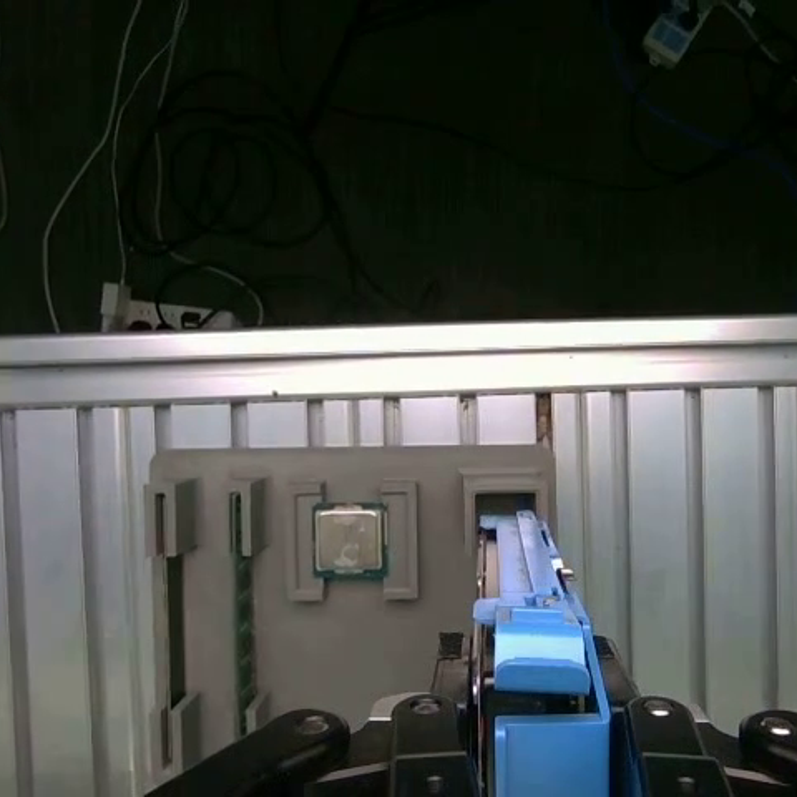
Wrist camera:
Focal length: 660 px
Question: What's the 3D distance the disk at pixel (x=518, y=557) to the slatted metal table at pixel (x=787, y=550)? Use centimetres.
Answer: Approximately 21.4 centimetres.

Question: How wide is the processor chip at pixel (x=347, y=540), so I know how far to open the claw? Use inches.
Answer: Approximately 1.4 inches.

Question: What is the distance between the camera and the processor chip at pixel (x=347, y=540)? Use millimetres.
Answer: Approximately 323 millimetres.

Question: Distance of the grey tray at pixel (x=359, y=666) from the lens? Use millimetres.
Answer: Approximately 337 millimetres.

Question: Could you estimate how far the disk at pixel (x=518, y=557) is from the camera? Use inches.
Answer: Approximately 8.1 inches.

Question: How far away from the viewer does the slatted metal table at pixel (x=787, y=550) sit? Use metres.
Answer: Approximately 0.354 metres.

